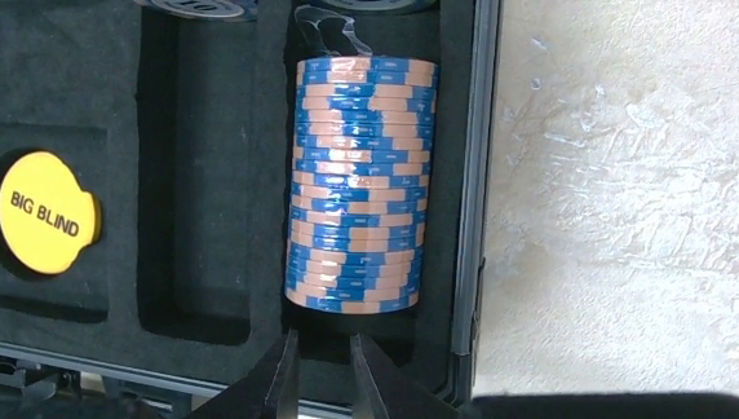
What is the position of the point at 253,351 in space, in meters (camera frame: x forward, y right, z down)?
(0.175, -0.037, 0.045)

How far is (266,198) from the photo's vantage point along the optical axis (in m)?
0.17

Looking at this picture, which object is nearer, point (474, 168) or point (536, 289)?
point (474, 168)

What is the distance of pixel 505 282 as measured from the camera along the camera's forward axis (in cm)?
20.8

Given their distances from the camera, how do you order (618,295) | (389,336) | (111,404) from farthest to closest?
(618,295), (389,336), (111,404)

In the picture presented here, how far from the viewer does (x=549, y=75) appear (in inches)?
7.78

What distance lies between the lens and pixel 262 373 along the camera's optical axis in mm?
105

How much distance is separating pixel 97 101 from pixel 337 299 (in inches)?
4.17

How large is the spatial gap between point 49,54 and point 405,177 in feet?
0.43

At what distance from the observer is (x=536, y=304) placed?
0.675 ft

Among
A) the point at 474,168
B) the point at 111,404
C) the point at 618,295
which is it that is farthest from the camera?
the point at 618,295

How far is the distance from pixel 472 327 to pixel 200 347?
86 millimetres

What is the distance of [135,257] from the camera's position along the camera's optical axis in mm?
183

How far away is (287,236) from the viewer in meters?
0.17

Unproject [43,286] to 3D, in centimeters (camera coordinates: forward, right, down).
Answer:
(20.8, -12.6, 3.0)

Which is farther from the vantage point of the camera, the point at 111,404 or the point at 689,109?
the point at 689,109

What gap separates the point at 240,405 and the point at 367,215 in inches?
2.71

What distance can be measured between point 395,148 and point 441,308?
0.159 feet

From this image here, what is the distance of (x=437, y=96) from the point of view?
0.16 metres

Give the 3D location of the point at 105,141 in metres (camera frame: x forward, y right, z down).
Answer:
(0.194, -0.094, -0.024)

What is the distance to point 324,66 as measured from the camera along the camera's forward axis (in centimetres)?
14.5

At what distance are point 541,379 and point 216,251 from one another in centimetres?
12.7

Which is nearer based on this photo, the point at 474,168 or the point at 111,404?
the point at 111,404
